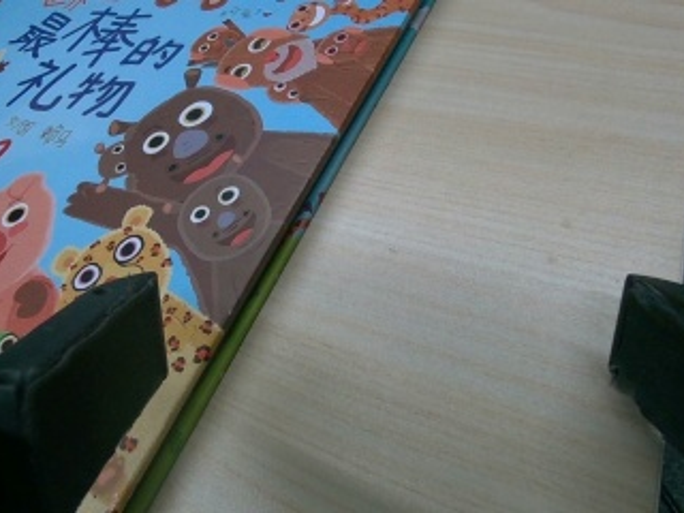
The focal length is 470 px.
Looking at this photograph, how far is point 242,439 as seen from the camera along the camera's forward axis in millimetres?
109

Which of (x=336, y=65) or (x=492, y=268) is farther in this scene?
(x=336, y=65)

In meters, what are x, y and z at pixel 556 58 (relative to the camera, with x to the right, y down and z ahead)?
(0.072, -0.067, 0.155)

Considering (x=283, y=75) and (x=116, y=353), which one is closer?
(x=116, y=353)

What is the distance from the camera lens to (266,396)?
0.114 meters

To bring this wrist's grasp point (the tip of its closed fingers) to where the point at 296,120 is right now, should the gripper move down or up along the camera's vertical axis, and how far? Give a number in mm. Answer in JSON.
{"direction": "up", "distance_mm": 49}

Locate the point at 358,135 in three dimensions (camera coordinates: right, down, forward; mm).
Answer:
(5, -39, 151)

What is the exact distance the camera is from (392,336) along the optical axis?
0.115 m

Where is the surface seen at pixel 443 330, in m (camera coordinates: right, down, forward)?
(0.025, 0.018, 0.113)

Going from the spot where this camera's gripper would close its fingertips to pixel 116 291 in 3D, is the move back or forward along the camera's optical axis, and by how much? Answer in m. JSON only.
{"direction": "back", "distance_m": 0.036}

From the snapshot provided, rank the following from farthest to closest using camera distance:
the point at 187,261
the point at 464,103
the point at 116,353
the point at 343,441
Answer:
the point at 464,103, the point at 187,261, the point at 343,441, the point at 116,353

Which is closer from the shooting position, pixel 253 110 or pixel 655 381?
pixel 655 381

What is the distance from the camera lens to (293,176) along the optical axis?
0.135 meters

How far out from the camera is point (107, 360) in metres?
0.068

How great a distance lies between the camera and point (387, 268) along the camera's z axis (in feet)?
0.411

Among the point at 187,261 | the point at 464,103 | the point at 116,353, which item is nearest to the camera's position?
the point at 116,353

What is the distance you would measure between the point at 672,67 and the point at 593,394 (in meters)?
0.110

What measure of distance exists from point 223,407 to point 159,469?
0.063 feet

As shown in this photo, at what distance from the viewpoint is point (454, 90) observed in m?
0.156

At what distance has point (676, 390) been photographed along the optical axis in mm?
70

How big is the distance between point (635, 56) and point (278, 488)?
0.165 m

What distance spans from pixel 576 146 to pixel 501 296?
5.4cm

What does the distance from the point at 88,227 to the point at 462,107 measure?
0.123m

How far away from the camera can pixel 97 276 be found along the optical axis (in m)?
0.130

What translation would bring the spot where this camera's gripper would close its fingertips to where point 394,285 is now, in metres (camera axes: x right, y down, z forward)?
(0.004, 0.001, 0.010)

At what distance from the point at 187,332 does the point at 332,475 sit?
0.161ft

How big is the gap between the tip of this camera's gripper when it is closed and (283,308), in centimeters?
3.0
